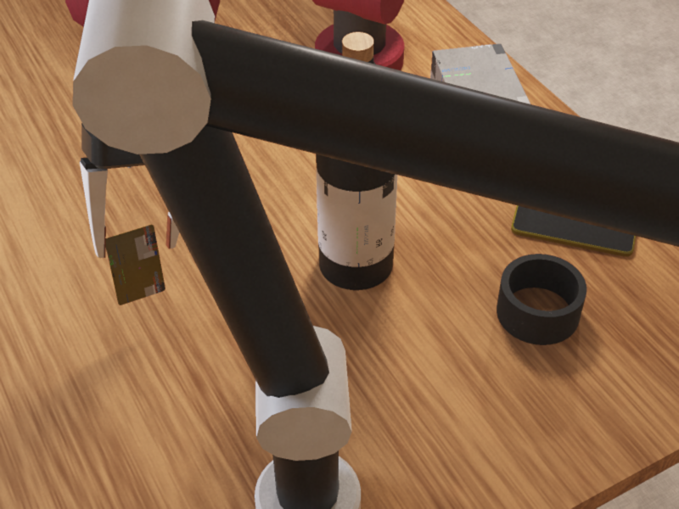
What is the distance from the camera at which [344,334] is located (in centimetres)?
112.2

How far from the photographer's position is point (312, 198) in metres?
1.274

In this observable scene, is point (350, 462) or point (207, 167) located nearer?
point (207, 167)

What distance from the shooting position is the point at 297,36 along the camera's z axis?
1520 mm

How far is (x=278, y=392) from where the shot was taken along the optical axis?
78.5cm

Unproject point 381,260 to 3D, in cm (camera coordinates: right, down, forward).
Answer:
(4.8, 0.6, 114.5)

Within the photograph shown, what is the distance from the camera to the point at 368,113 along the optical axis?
56.0 cm

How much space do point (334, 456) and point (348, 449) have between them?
0.459 feet

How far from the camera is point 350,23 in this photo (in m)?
1.383

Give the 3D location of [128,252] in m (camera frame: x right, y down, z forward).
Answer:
(-0.222, -0.002, 1.065)

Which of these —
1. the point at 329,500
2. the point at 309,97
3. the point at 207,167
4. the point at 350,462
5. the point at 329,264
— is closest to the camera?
the point at 309,97

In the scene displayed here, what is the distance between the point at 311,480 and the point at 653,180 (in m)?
0.445

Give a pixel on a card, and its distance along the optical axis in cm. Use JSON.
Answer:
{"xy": [135, 264], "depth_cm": 107.6}

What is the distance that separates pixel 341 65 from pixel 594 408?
0.611m

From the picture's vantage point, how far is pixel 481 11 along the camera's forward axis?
303.4cm

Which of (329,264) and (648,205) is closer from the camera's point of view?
(648,205)

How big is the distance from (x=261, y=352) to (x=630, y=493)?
1.364m

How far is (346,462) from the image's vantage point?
972 millimetres
